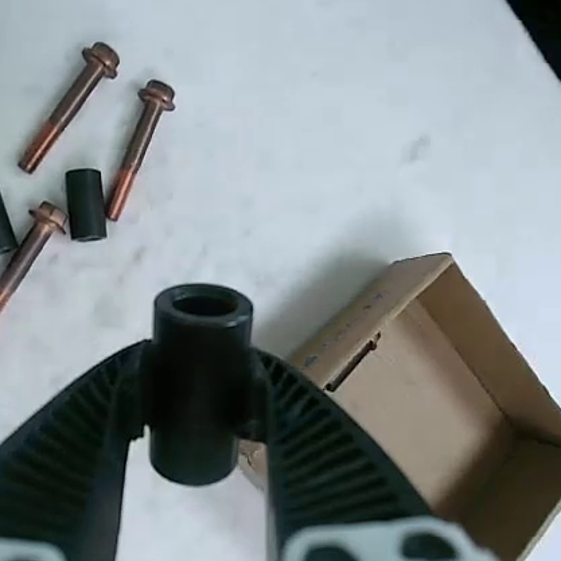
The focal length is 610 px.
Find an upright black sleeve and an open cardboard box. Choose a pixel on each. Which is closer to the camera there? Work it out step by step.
Upright black sleeve: pixel (198, 401), depth: about 12.3 cm
Open cardboard box: pixel (458, 388), depth: about 37.2 cm
Comparison: 12.3 < 37.2
Answer: upright black sleeve
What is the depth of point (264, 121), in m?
0.34
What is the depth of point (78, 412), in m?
0.11
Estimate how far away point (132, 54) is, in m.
0.32
